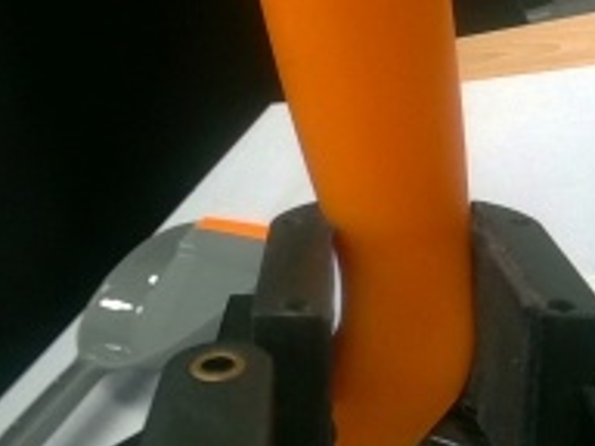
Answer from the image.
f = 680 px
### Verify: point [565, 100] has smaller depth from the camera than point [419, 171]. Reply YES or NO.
NO

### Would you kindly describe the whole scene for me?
A dark gripper holds a smooth orange object upright between its two jaws. To the left, a shiny grey utensil-like item with an orange edge rests on a white surface. The area beyond the surface on the left is very dark, and a strip of light wood shows at the upper right.

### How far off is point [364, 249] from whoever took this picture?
9.4cm

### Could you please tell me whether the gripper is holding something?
Yes, there is an object between the gripper's jaws.

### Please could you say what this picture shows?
The picture shows a close-up of a black gripper grasping an orange object above a white surface, with a grey utensil-like item lying nearby.

